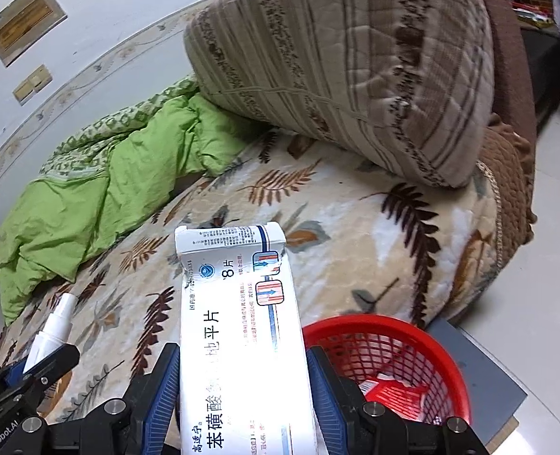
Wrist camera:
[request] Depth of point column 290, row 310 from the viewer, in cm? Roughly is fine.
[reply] 11
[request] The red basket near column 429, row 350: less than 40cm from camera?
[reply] yep
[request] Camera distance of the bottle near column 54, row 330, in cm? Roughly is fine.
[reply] 16
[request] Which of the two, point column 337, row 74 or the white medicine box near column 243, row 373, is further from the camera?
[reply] point column 337, row 74
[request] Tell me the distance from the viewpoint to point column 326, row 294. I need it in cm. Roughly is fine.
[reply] 31
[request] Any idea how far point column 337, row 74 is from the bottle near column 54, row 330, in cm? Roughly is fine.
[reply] 40
